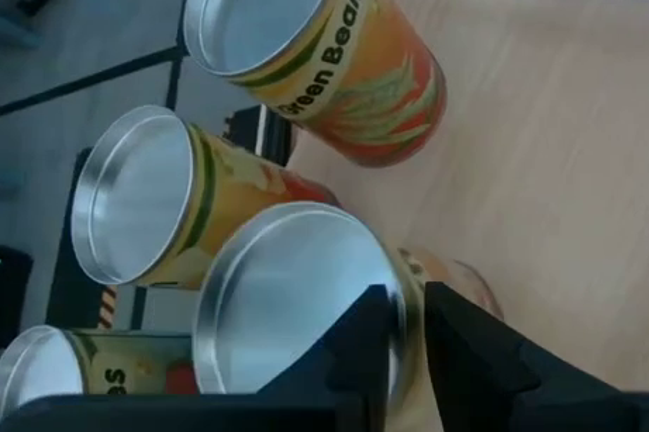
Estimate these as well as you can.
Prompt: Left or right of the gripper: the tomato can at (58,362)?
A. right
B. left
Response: B. left

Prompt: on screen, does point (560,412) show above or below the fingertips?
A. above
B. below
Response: B. below

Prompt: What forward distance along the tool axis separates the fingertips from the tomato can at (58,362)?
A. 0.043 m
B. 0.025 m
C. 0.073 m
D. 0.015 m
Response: A. 0.043 m

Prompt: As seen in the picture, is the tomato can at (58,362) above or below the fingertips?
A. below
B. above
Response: A. below

